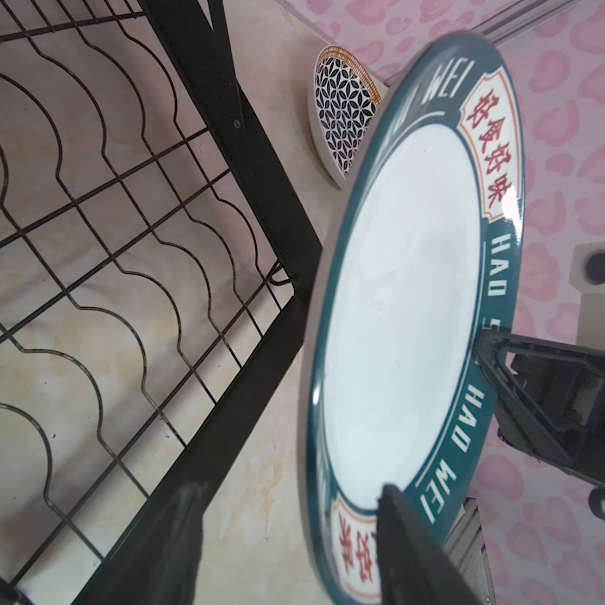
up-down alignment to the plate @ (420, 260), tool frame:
up: 1.7 centimeters
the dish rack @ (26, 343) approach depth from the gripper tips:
11.6 centimeters
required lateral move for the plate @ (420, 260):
right
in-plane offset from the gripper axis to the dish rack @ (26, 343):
left: 14.4 centimeters, down: 3.7 centimeters
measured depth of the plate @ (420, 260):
17.5 centimeters
